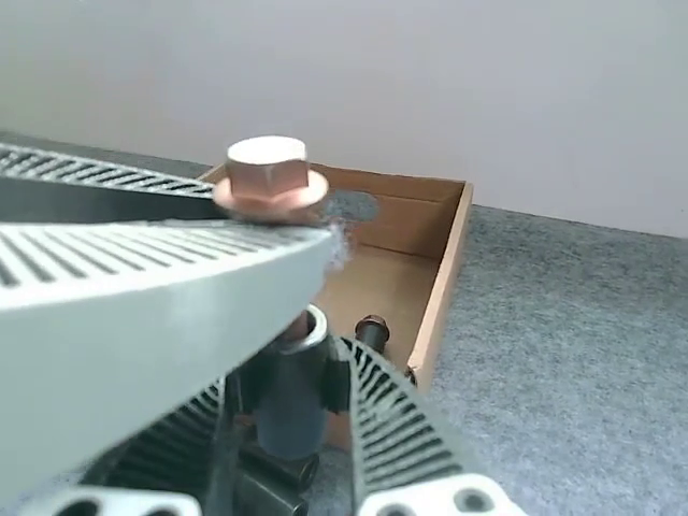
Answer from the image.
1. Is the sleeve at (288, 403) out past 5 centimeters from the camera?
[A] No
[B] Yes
B
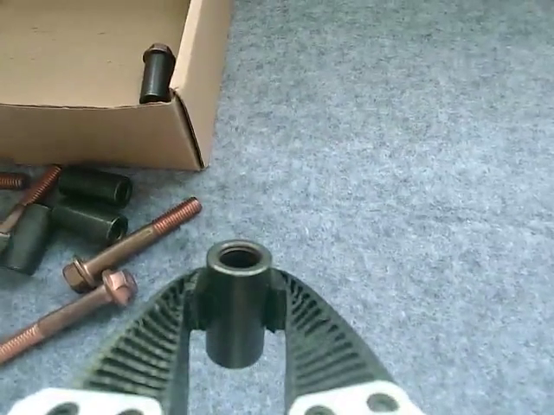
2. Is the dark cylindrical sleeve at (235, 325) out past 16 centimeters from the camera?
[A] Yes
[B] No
B
